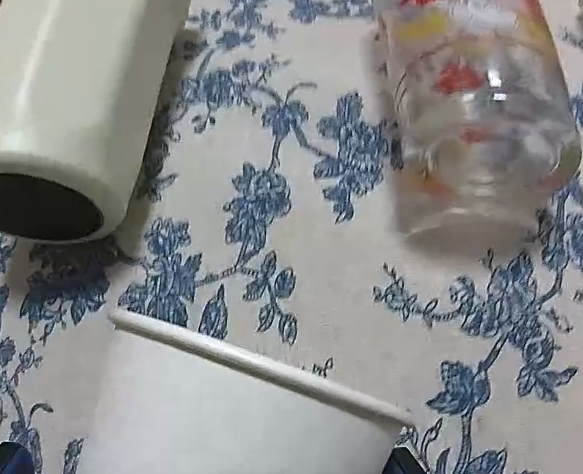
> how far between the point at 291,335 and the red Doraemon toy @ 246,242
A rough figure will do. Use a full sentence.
I'd need a view that shows the red Doraemon toy, and this one doesn't.
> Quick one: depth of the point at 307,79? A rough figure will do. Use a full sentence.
In this image, the depth of the point at 307,79 is roughly 193 millimetres.
